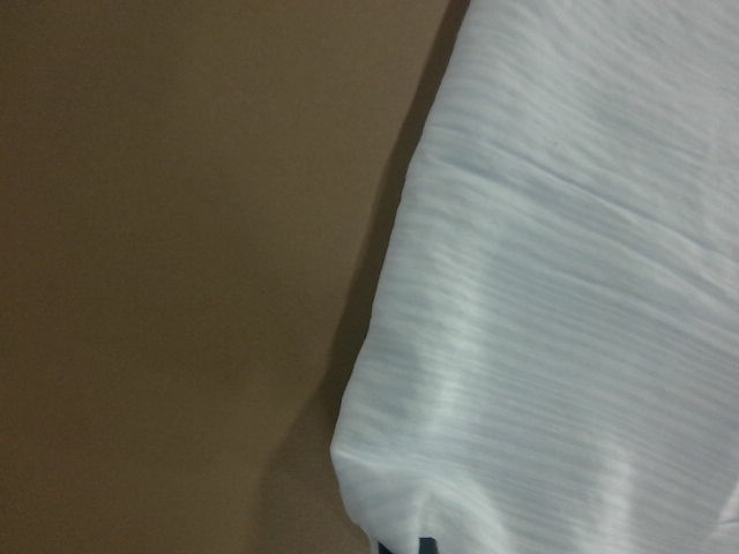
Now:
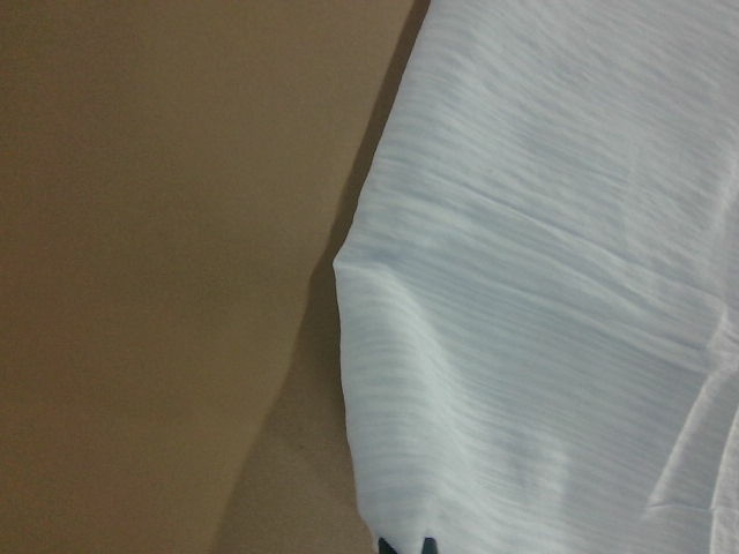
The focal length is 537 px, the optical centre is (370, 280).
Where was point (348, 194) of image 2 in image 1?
[395, 166]
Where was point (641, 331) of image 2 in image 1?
[717, 328]
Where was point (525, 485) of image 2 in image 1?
[586, 499]
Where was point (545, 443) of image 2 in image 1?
[609, 452]
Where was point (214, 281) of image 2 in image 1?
[242, 263]
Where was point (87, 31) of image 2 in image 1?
out of view
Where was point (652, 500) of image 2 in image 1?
[724, 516]
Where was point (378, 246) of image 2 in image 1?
[428, 227]
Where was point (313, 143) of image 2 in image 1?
[356, 107]
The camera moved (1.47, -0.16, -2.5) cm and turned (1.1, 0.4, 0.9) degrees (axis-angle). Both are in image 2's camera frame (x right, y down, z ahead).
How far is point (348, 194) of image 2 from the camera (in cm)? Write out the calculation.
Same point in image 1: (395, 166)
Lens distortion: small
With the camera's turn undone = (395, 166) rotated by (-1.1, -0.4, -0.9) degrees = (389, 176)
Shift in x = 389 - 348 = 41 px
Pixels from centre = 389 - 370 = 19 px
Depth = (focal length · move right - pixels from centre · move ahead) / shift = (537 · 1.47 - 19 · (-2.5)) / 41 = (789.39 - (-47.5)) / 41 = 836.89 / 41 = 20.4 cm
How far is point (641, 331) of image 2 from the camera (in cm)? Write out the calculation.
Same point in image 1: (717, 328)
Lens distortion: small
With the camera's turn undone = (717, 328) rotated by (-1.1, -0.4, -0.9) degrees = (713, 333)
Shift in x = 713 - 641 = 72 px
Pixels from centre = 713 - 370 = 343 px
Depth = (focal length · move right - pixels from centre · move ahead) / shift = (537 · 1.47 - 343 · (-2.5)) / 72 = (789.39 - (-857.5)) / 72 = 1646.89 / 72 = 22.9 cm
